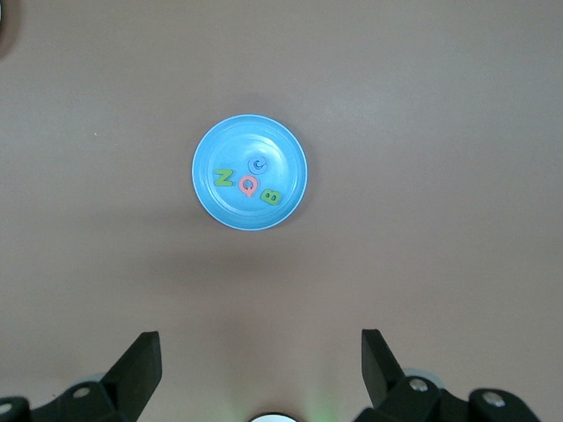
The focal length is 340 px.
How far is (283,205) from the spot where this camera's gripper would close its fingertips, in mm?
444

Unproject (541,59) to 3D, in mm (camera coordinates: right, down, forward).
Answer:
(425, -252, 556)

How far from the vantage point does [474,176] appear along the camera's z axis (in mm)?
593

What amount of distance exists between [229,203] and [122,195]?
0.200 meters

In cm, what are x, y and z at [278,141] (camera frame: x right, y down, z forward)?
(-0.9, -12.2, 59.0)

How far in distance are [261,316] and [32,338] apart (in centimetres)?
47.2

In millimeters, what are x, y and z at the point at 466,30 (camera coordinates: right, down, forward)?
(301, -299, 553)

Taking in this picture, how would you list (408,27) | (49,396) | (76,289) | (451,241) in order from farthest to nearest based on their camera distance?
(49,396) > (76,289) > (451,241) > (408,27)

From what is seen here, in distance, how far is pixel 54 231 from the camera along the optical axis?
0.642 meters

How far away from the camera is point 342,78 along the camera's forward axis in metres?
0.574

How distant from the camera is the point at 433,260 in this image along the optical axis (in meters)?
0.623

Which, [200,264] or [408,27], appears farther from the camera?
[200,264]

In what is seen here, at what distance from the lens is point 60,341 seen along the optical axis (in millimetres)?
682

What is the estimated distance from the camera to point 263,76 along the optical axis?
1.898ft

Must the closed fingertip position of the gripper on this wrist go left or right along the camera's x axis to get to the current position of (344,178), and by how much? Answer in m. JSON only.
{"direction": "right", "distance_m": 0.119}

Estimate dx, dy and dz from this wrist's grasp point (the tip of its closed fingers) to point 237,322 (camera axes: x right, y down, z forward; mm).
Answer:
(-77, 153, 495)

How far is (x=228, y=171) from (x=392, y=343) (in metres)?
0.451

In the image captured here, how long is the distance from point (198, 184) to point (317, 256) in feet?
0.819

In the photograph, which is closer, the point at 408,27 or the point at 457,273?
the point at 408,27

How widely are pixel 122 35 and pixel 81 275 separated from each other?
0.448 m

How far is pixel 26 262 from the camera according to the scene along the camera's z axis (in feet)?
2.151

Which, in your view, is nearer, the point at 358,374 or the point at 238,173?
the point at 238,173

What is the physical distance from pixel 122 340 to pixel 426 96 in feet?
2.397

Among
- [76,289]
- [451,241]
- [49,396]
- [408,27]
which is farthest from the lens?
[49,396]

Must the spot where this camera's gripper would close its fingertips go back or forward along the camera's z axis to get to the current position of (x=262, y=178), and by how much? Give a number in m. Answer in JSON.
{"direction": "forward", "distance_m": 0.440}

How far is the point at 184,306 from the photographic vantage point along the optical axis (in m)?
0.658

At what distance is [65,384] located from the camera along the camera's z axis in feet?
2.290
